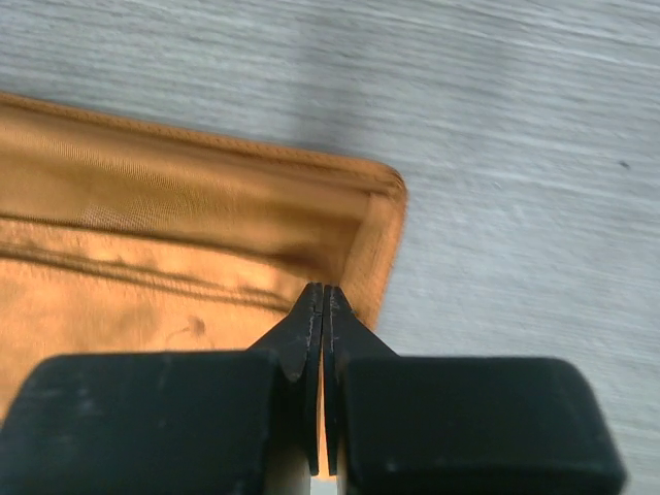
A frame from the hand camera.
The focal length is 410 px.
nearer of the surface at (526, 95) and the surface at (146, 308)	The surface at (526, 95).
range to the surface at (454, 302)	6.8 in.
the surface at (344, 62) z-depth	5.6 in.
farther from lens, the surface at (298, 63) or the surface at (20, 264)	The surface at (20, 264).
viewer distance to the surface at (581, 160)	5.9 in.
